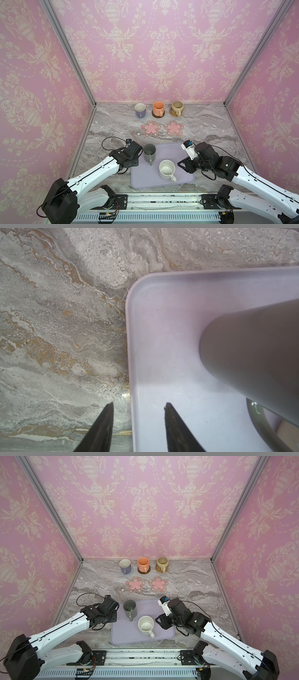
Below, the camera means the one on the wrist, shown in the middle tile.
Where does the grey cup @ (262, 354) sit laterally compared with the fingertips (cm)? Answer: My estimate is 7.6 centimeters to the right.
